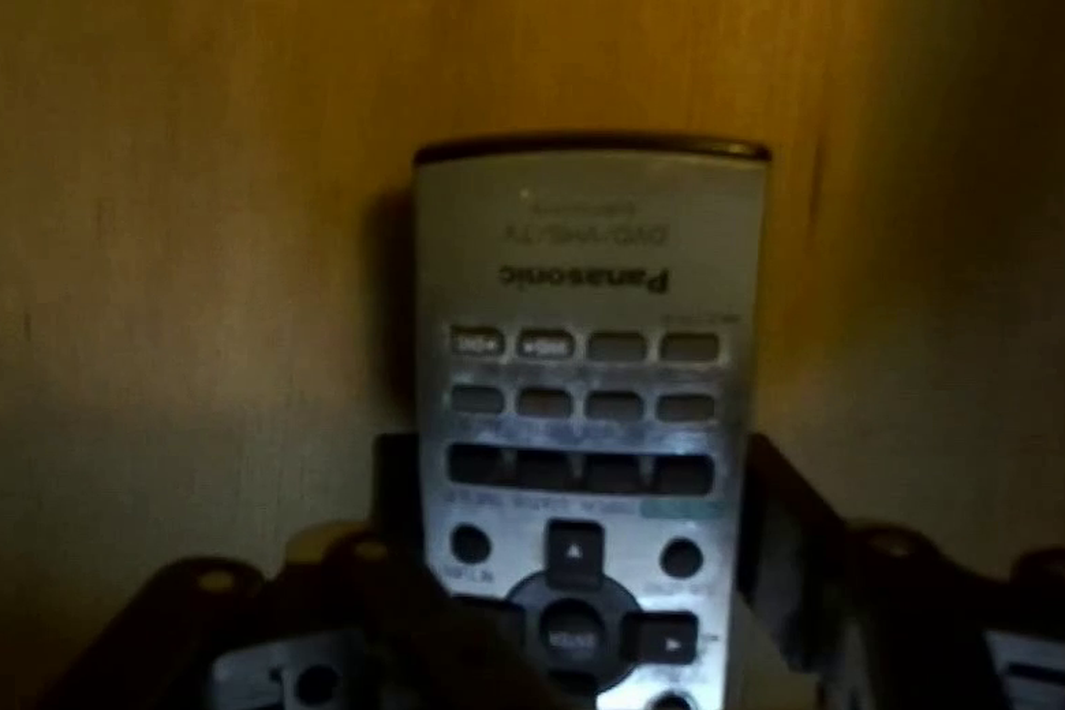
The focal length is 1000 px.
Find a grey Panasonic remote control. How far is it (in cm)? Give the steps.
Pixel: (589, 232)
Endpoints: (419, 417), (748, 427)
Size in pixels = √((748 - 419)² + (427 - 417)²) = 329 px
Actual size ≈ 4.9 cm
Distance = focal length × actual size / size in pixels = 1000 × 4.9 / 329 = 14.9 cm
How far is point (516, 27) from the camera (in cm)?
16.9
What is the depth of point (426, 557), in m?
0.158
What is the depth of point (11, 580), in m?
0.209
